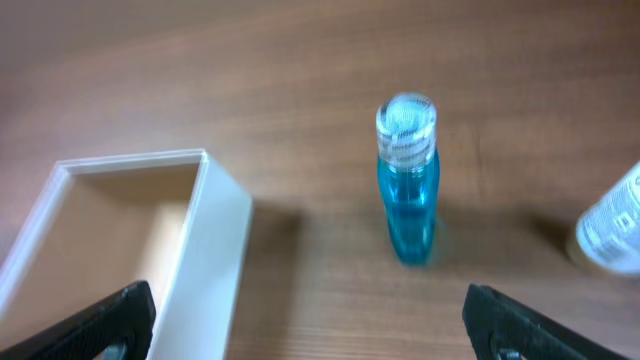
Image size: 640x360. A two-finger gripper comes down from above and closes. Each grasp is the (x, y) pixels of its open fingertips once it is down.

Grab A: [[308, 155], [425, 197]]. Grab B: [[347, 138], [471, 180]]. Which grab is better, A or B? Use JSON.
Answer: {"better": "B", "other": "slips"}

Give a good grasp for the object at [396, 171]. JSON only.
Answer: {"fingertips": [[360, 159], [453, 164]]}

